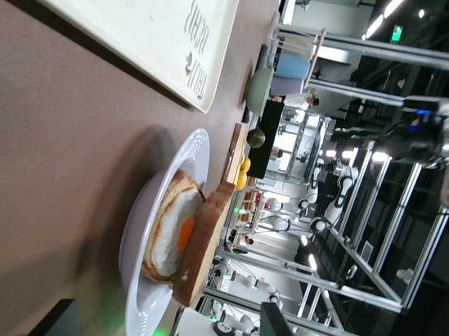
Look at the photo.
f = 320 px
In the wrist camera image, the vertical offset of the egg slice at column 172, row 233 from the gripper's pointing line is 2.1 cm up.
The approach depth from the fingertips to the egg slice at column 172, row 233 is about 12.7 cm.
